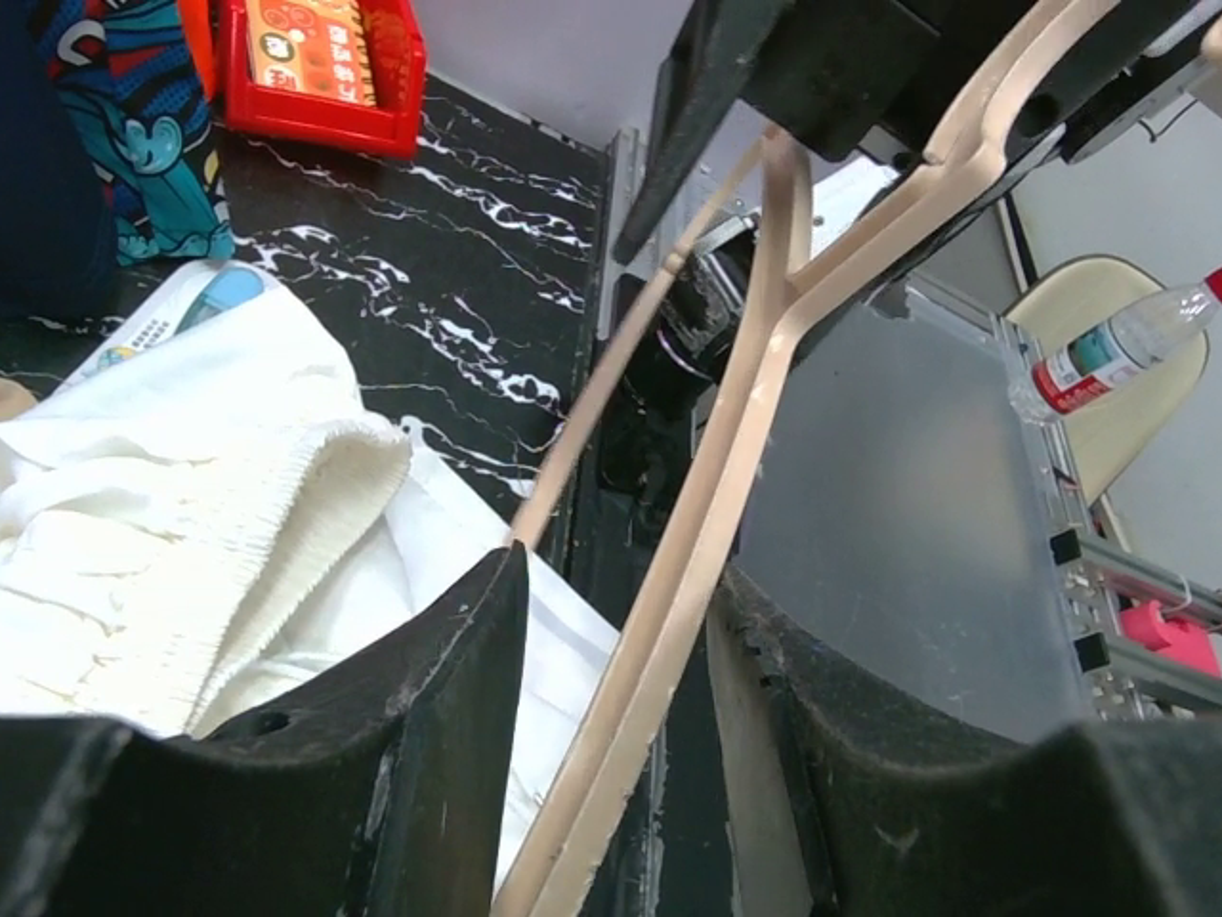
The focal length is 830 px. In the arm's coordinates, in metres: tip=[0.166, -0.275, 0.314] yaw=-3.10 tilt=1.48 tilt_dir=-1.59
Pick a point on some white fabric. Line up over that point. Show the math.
White fabric: at (147, 516)
Going straight down, the gripper lands at: (278, 827)
Error right in the picture ~ -0.085 m
Error up in the picture ~ 0.088 m
Picture right, in the arm's axes = (cos(yaw), sin(yaw)) = (cos(-3.10), sin(-3.10)) = (-0.999, -0.042)
Picture up, in the arm's axes = (-sin(yaw), cos(yaw)) = (0.042, -0.999)
Move = error right * picture right + error up * picture up = -0.085 * (-0.999, -0.042) + 0.088 * (0.042, -0.999) = (0.089, -0.084) m
New position = tip + move = (0.166, -0.275) + (0.089, -0.084) = (0.255, -0.359) m
Length of the move = sqrt(0.089**2 + (-0.084)**2) = 0.122 m
Lined up before the move (within 0.02 m)? 0.122 >= 0.02, so no
